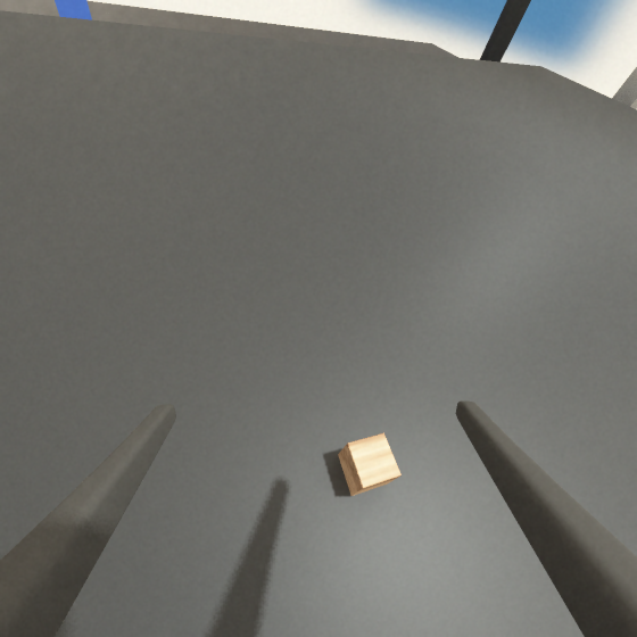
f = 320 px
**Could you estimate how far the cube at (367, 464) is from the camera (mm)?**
It's 177 mm away.

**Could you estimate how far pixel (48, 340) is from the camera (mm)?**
It's 212 mm away.

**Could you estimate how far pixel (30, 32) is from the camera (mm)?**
It's 527 mm away.

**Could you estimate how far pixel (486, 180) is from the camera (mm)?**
It's 498 mm away.

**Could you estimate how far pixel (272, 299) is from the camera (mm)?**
It's 269 mm away.

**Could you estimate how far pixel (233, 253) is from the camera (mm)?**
It's 295 mm away.

